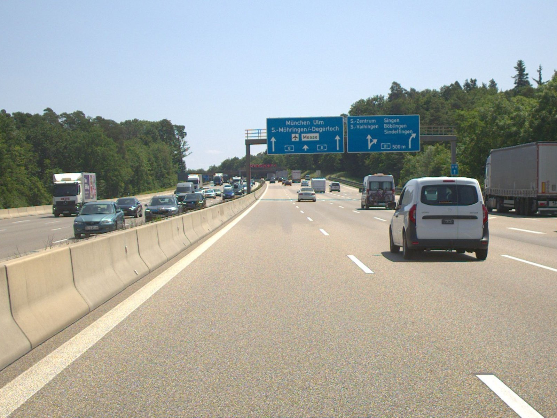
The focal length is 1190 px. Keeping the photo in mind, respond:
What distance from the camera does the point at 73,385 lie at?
9.36 metres

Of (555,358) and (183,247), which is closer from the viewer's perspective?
(555,358)

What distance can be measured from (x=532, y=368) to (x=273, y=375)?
2268mm

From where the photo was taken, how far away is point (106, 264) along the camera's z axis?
54.6 ft

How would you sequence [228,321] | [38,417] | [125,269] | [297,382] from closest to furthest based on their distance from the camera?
1. [38,417]
2. [297,382]
3. [228,321]
4. [125,269]

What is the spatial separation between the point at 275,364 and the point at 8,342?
232 centimetres

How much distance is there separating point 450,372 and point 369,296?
22.9ft

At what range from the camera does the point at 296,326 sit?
43.8ft

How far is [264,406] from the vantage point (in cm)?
859

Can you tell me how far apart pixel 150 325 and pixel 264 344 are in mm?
1993

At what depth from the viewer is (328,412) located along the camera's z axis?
8.25m

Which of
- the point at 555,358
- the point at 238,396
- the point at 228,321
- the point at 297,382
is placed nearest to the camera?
the point at 238,396

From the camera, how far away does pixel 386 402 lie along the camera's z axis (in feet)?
28.1

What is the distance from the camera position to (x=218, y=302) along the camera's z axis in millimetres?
16257

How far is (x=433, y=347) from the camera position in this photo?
1170cm

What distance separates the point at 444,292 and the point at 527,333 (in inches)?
193

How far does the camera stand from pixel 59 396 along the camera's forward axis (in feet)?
29.1

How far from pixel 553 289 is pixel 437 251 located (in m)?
6.04

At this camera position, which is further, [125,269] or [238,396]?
[125,269]

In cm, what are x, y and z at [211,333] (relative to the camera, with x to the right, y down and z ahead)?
(-71, 131, 1267)

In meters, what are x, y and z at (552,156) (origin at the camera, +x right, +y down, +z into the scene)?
(14.25, -2.72, 61.87)

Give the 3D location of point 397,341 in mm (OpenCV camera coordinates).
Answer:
(1201, 1325, 12021)

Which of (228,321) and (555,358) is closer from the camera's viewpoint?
(555,358)
